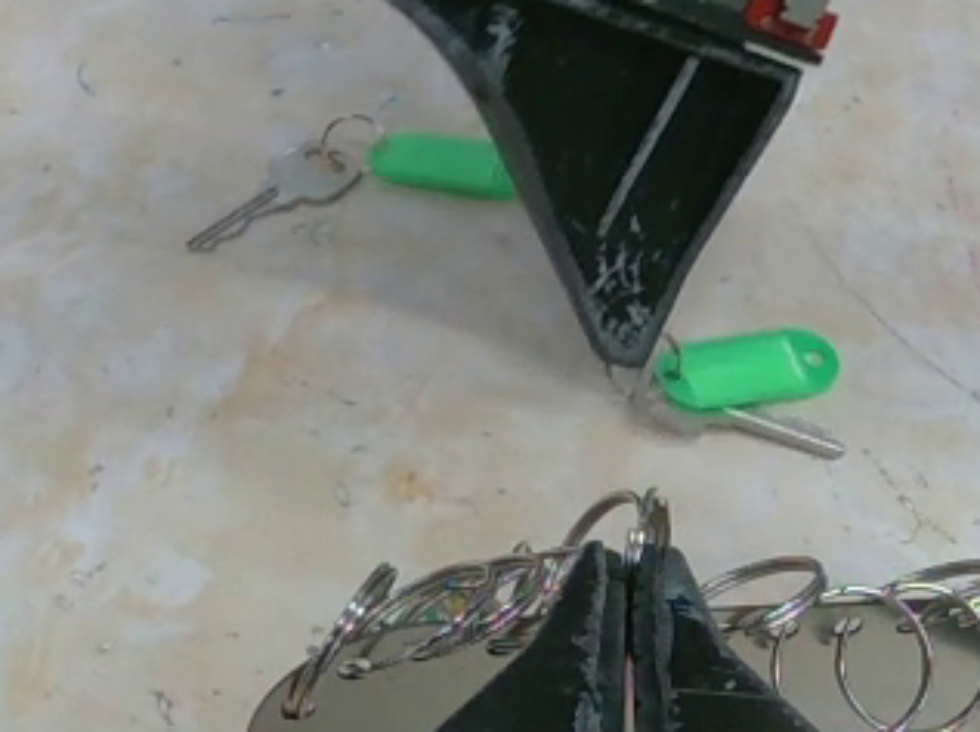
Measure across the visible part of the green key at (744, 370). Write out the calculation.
True size: about 4.6 cm
Edges: (660, 381), (835, 359)
Size in pixels = sqrt((835 - 660)^2 + (381 - 359)^2) = 176 px
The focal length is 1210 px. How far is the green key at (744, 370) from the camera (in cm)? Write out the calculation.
Distance = focal length * true size / size in pixels = 1210 * 4.6 / 176 = 31.6 cm
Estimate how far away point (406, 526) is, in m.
0.277
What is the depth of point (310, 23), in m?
0.387
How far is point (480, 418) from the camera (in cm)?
29.6
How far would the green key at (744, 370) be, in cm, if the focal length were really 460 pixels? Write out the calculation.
Distance = focal length * true size / size in pixels = 460 * 4.6 / 176 = 12.0 cm
